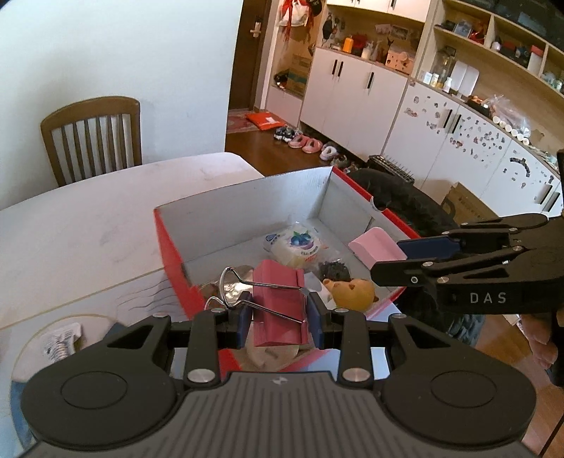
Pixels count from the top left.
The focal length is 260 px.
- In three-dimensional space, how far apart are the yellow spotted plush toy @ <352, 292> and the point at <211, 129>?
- 46.3 in
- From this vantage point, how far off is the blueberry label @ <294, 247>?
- 13.7 in
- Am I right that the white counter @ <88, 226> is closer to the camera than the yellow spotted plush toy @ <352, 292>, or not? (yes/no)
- no
